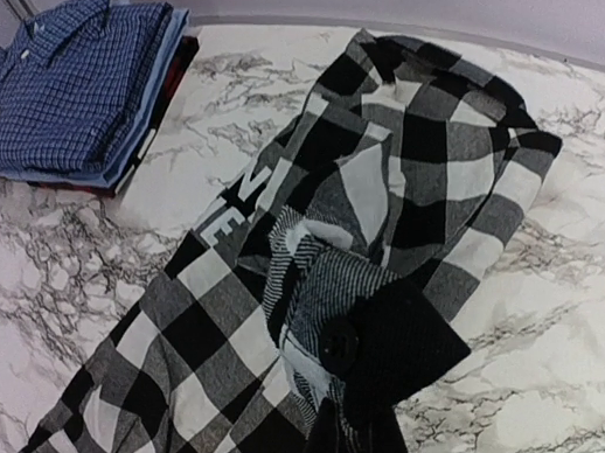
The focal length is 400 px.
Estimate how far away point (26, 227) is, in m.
0.347
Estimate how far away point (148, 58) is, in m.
0.357
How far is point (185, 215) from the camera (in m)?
0.335
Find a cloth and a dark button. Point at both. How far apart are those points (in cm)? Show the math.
Cloth: at (189, 401), depth ≈ 24.6 cm
Dark button: at (338, 345), depth ≈ 8.5 cm
Offset in the image plane ≈ 14.7 cm
Depth offset = 24.6 - 8.5 = 16.1 cm
Total distance = √(offset in the image plane² + depth offset²) = √(14.7² + 16.1²) = 21.8 cm
